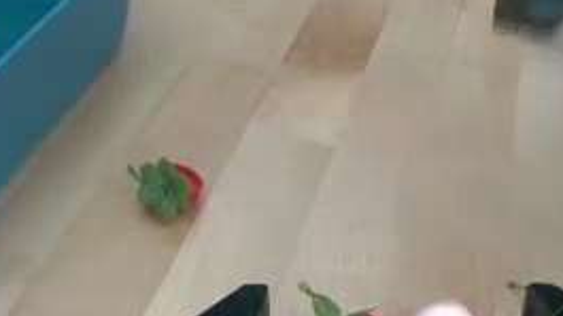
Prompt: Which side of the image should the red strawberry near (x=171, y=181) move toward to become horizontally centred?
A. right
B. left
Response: A. right

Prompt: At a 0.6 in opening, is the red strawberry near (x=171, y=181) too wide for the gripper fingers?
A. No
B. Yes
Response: B. Yes

